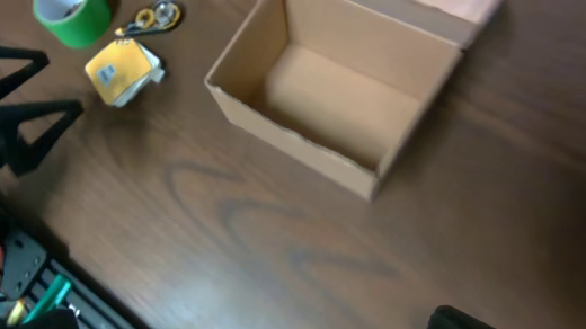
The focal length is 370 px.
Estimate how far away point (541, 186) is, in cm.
36.6
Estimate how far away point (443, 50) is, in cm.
32.2
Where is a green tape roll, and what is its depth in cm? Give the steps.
Position in the image: (74, 18)
Endpoints: (42, 24), (108, 24)
Apparent size = 108 - 42 = 66 px
True size ≈ 8.5 cm
Distance = focal length · true size / apparent size = 370 · 8.5 / 66 = 47.7 cm
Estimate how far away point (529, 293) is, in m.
0.35
